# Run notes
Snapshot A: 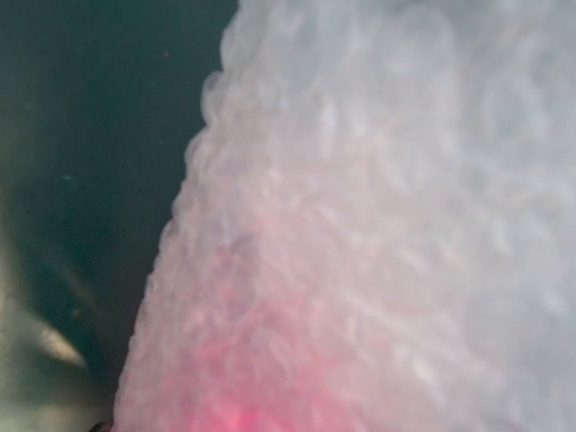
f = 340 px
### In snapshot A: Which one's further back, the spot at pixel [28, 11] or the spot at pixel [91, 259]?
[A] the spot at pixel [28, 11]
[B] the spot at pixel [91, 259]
[B]

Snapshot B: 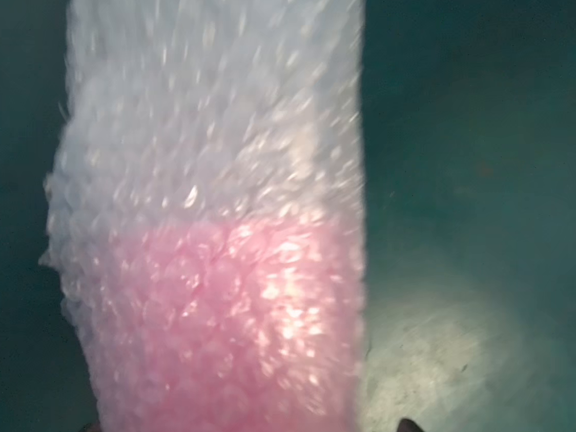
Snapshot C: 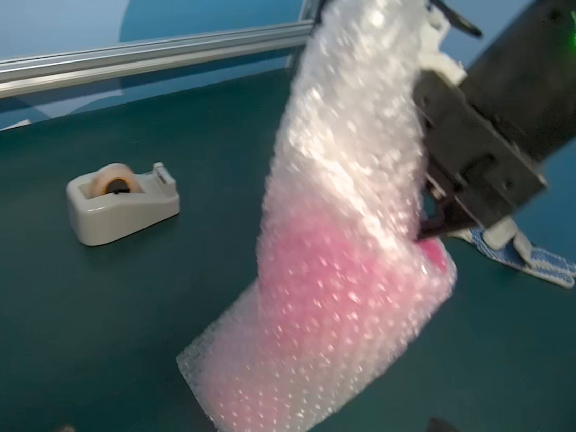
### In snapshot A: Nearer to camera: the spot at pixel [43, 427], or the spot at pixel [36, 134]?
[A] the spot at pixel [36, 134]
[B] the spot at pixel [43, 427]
[A]

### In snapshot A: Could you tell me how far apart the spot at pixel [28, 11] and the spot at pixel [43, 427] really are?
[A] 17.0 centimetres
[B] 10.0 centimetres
[B]

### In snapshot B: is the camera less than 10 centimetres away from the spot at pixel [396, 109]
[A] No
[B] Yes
[A]

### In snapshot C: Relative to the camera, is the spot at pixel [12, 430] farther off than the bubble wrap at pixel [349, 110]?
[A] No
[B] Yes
[B]

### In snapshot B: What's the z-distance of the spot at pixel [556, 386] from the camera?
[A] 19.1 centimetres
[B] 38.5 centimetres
[A]

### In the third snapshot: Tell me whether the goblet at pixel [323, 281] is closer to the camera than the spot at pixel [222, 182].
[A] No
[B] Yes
[B]

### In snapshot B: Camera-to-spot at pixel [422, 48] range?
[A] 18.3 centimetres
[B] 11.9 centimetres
[A]

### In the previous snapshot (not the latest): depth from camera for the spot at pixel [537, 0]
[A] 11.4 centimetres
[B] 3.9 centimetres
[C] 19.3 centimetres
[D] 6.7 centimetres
[C]

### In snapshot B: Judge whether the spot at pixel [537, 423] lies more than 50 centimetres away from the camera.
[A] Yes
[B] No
[B]

